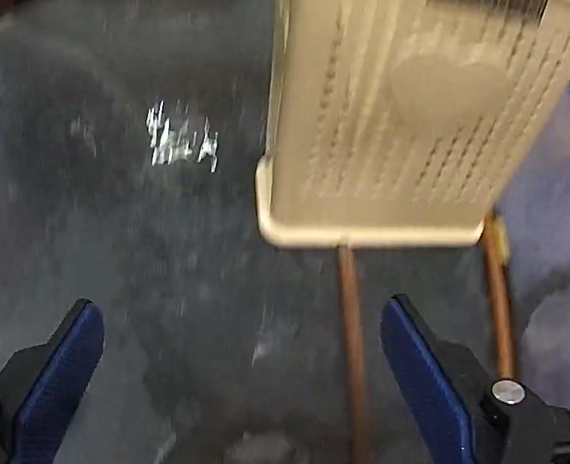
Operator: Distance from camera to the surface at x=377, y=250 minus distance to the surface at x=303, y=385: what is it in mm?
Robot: Estimated 54 millimetres.
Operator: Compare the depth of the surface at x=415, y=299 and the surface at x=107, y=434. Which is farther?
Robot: Farther: the surface at x=415, y=299
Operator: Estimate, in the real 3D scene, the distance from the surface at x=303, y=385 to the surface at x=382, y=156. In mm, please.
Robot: Best guess: 106 millimetres.
